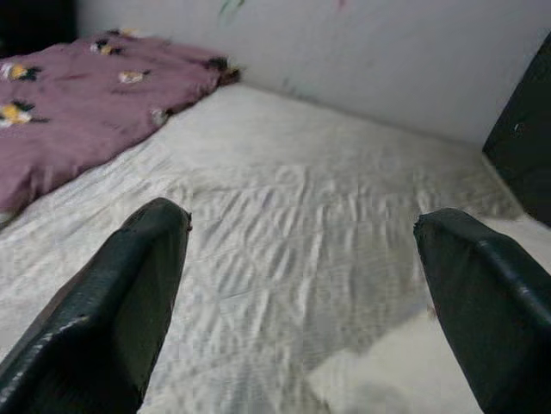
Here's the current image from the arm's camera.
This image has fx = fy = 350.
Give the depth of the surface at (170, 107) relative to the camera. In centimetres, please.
Approximately 110.2 cm
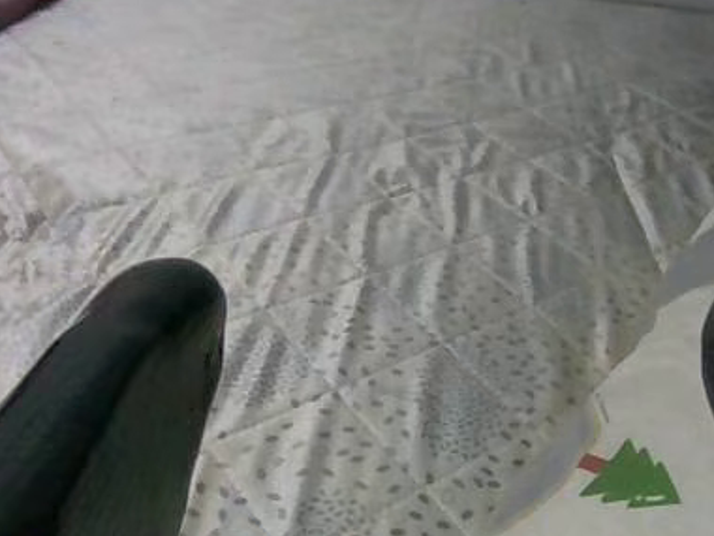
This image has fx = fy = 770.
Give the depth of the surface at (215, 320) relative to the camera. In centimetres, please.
Approximately 10.1 cm
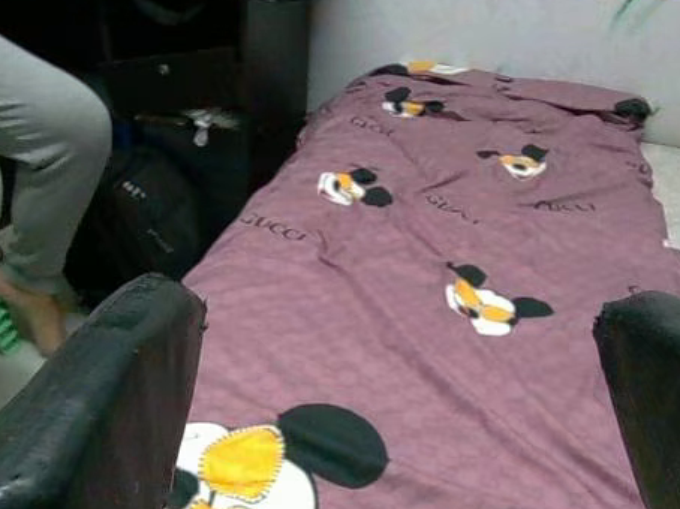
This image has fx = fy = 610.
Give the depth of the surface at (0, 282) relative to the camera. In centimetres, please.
Approximately 108.3 cm
